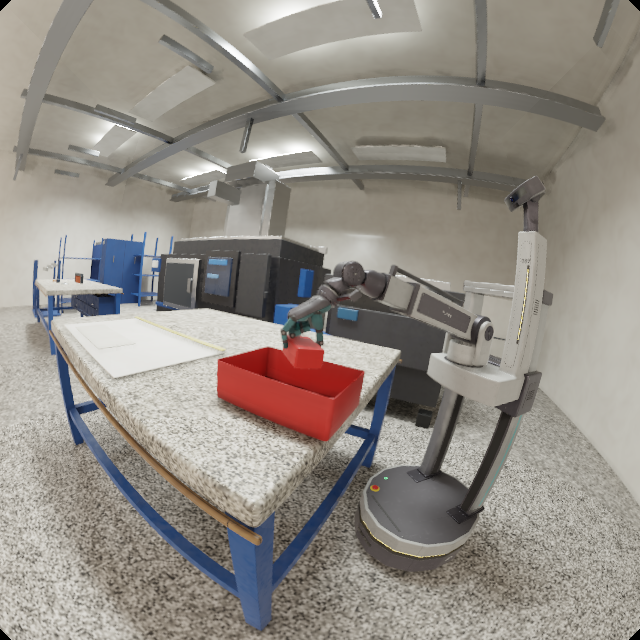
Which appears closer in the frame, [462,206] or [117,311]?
[117,311]

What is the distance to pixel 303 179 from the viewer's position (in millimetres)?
5752

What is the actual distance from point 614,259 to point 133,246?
1047.6cm

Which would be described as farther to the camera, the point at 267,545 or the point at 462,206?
the point at 462,206

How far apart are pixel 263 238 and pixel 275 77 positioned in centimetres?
254.9

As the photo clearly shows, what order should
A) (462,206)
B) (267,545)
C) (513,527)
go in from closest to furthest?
(267,545) → (513,527) → (462,206)

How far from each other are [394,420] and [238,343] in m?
1.789

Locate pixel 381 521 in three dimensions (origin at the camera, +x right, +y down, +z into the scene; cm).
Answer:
(26.3, 86.2, 90.0)

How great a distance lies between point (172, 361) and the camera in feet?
2.799

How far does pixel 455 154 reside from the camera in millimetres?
4168

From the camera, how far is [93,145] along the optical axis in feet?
12.796

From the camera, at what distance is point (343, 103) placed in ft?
8.785

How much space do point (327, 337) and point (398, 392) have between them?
1094 millimetres

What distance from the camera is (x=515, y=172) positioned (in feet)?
13.039

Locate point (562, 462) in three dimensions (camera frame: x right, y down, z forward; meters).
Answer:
(2.180, 1.281, 1.452)

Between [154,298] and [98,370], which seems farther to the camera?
[154,298]

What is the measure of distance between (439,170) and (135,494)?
19.722ft

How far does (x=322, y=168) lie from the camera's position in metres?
5.407

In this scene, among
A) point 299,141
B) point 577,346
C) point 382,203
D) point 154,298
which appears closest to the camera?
point 577,346

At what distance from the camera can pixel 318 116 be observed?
379.2 cm

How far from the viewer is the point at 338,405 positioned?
1.855 ft

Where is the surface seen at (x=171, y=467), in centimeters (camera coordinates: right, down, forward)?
(-29.9, 29.7, 42.5)

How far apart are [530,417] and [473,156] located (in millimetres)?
4037
